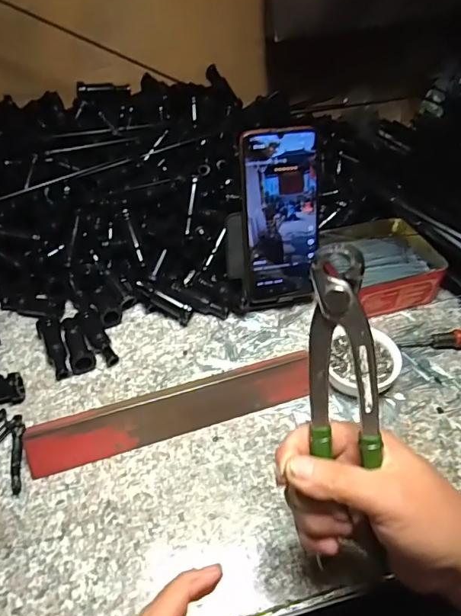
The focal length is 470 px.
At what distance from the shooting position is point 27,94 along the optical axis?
60.8 cm

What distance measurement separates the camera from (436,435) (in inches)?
16.18

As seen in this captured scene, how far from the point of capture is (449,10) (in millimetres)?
657

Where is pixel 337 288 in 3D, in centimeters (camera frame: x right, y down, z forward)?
(5.3, -1.0, 23.8)

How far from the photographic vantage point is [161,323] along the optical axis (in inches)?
19.58

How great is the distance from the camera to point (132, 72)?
61.1cm

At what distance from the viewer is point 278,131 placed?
0.444 metres

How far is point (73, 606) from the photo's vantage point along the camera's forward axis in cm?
31.4

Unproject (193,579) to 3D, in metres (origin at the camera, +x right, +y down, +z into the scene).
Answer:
(-0.017, 0.128, 0.222)

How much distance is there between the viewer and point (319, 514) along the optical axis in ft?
0.873

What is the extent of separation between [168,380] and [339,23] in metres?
0.447

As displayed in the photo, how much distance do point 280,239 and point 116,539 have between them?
30.4cm

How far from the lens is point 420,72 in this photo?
706 mm

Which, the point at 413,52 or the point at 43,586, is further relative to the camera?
the point at 413,52

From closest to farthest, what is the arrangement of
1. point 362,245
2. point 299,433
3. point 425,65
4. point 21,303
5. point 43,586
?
1. point 299,433
2. point 43,586
3. point 21,303
4. point 362,245
5. point 425,65

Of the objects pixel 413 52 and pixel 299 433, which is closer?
pixel 299 433

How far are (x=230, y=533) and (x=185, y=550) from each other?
0.035m

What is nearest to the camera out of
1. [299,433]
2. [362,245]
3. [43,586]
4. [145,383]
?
[299,433]

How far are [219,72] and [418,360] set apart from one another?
18.33 inches

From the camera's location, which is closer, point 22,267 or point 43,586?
point 43,586

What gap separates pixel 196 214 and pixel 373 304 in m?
0.216

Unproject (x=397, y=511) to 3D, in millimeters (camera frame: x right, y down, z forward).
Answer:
(84, 102, 237)

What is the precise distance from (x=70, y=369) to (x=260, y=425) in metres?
0.185
